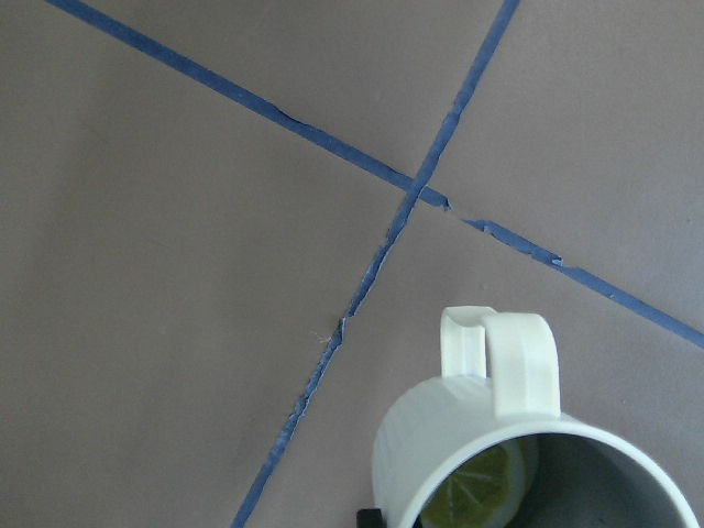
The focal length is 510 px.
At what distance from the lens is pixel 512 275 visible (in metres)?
0.378

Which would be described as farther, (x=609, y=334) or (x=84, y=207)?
(x=609, y=334)

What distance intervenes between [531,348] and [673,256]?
0.312 metres

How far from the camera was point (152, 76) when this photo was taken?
0.326m

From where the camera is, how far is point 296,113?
0.340 meters

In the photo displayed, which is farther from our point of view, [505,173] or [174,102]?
[505,173]

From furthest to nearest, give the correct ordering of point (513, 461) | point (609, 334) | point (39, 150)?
point (609, 334) → point (39, 150) → point (513, 461)

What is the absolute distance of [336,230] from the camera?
35.7cm

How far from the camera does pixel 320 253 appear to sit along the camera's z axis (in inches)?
14.11

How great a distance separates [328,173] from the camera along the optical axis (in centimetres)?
34.9

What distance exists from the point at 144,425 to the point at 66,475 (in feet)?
0.220

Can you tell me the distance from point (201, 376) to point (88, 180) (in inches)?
5.98

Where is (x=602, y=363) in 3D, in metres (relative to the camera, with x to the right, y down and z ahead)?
(0.195, 0.076, 0.400)

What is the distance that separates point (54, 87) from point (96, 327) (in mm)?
157

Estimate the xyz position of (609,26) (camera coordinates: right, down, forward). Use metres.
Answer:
(0.179, -0.167, 0.354)

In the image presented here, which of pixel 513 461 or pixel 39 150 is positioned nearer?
pixel 513 461

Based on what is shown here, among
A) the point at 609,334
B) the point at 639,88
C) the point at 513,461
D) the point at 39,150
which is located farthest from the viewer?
the point at 609,334

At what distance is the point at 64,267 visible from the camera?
0.340 m

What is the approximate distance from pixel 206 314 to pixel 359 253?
0.376ft

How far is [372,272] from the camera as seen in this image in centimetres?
36.5

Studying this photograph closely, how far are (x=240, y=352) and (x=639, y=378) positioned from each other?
0.312 meters

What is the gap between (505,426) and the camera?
0.448ft

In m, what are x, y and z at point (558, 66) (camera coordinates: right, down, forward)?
(0.143, -0.139, 0.355)
